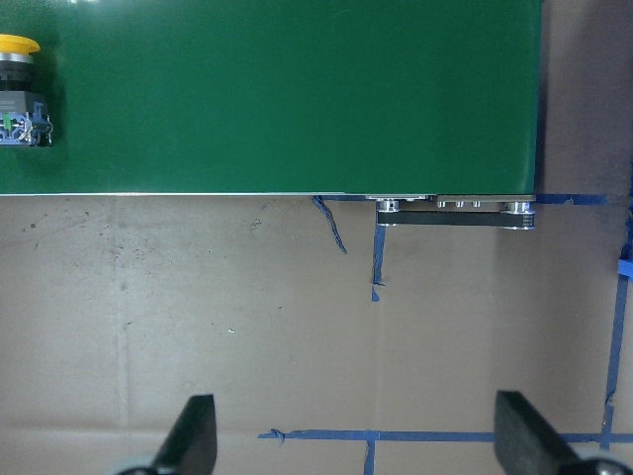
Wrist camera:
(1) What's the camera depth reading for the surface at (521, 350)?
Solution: 45.3 cm.
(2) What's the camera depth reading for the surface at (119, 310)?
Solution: 44.8 cm.
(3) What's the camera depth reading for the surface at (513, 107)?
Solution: 35.6 cm.
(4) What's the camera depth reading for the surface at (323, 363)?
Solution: 45.4 cm.
